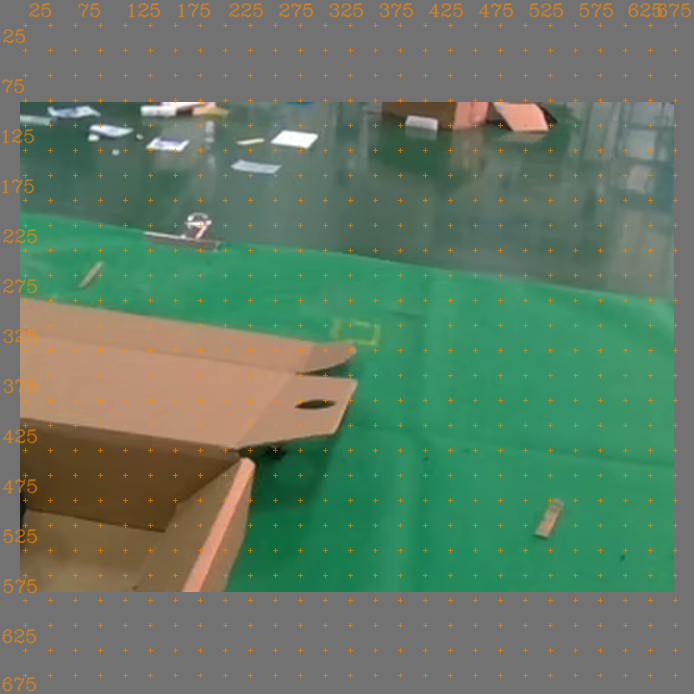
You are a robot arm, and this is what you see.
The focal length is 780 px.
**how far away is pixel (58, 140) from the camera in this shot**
3.41 m

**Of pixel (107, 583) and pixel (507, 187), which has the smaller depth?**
pixel (107, 583)

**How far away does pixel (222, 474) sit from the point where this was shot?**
0.40 m

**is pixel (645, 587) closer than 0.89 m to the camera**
yes

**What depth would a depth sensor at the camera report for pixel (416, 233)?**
2.89 m

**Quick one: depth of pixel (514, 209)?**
3.16 m

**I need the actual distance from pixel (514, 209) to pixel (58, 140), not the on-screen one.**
2.01 m

